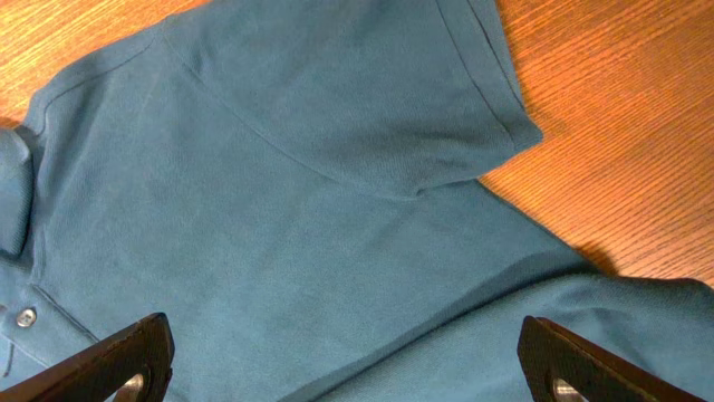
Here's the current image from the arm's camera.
distance from fingertips to the button located at (26, 317)? Measure in centimetres. Just the number. 29.1
Quick check: fingertips to the blue cloth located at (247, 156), along the approach axis, how far? Measure in centimetres. Just the number. 16.7
Where is the blue cloth left-right relative to the gripper fingers, and how far? Measure in centimetres. Just the number. Count right as positive. -7.4
